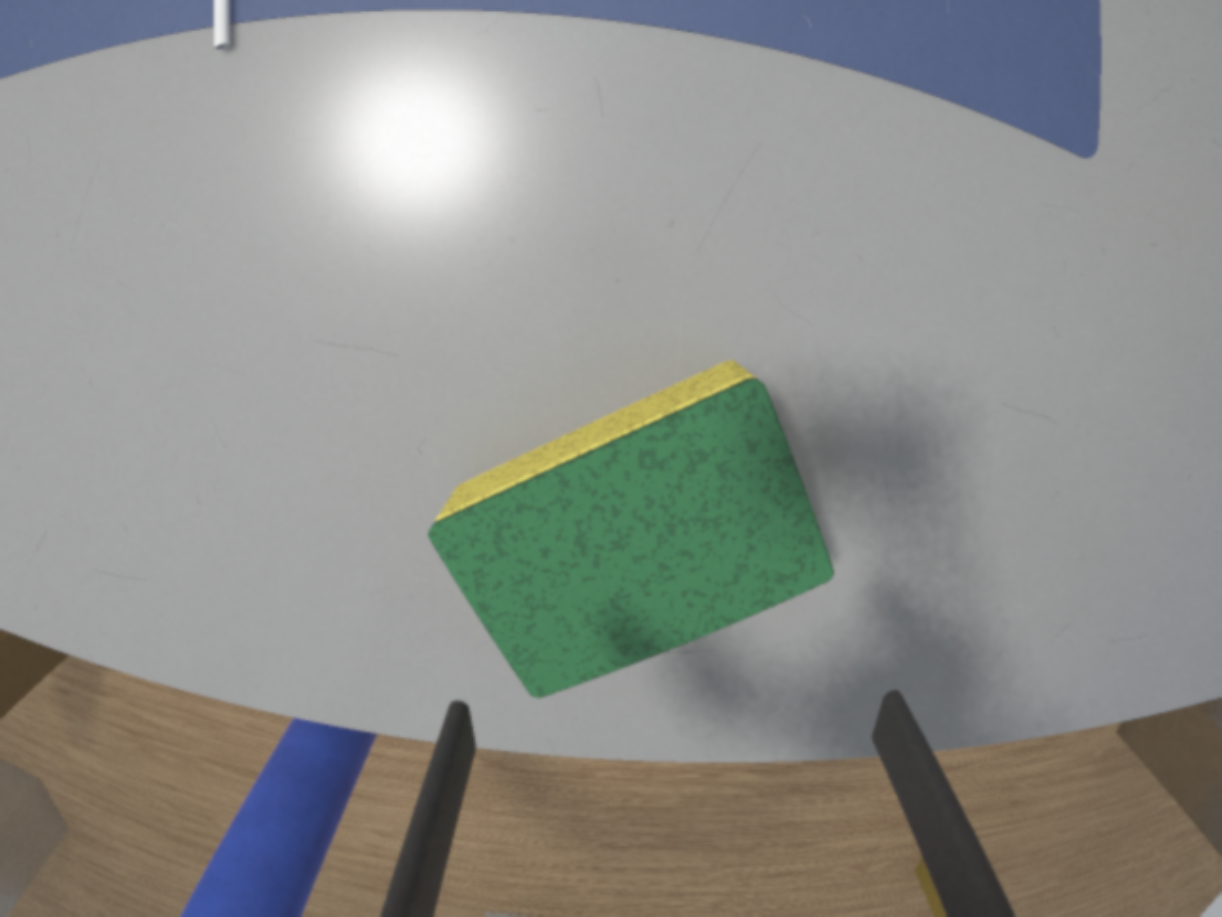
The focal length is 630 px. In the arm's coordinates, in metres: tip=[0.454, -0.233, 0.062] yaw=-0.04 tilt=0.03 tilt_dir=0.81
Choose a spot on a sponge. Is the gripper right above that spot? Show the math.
Sponge: pixel (634, 532)
Spot straight below the gripper: (652, 546)
Error right in the image ~ -0.005 m
Error up in the image ~ 0.005 m
Image right, in the arm's axes = (cos(yaw), sin(yaw)) = (cos(-0.04), sin(-0.04)) = (0.999, -0.040)
Image up, in the arm's axes = (-sin(yaw), cos(yaw)) = (0.040, 0.999)
Move = error right * image right + error up * image up = -0.005 * (0.999, -0.040) + 0.005 * (0.040, 0.999) = (-0.005, 0.005) m
Goal = tip + move = (0.454, -0.233) + (-0.005, 0.005) = (0.449, -0.228) m
Length of the move = sqrt((-0.005)**2 + 0.005**2) = 0.007 m
Lined up (within 0.02 m)? 0.007 < 0.02, so yes
